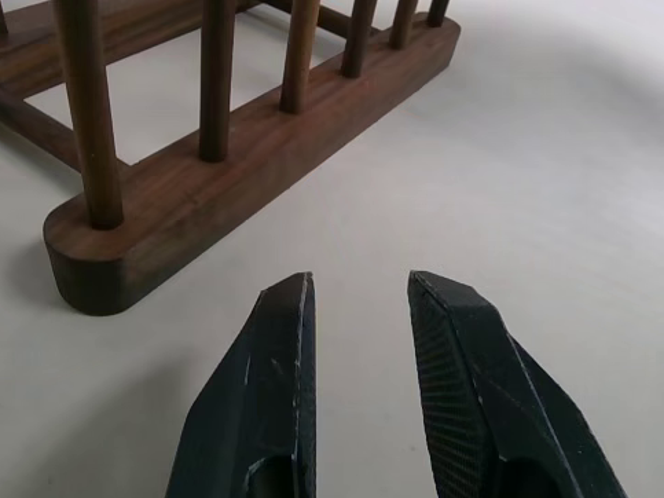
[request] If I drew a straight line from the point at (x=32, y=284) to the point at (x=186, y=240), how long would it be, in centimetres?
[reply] 4.0
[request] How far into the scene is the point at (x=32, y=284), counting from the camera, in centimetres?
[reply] 13.3
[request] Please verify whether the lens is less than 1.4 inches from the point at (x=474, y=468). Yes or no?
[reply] no
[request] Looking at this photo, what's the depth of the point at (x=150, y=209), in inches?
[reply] 5.3
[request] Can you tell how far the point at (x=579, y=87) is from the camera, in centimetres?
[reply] 26.4
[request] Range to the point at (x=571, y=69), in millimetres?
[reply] 276
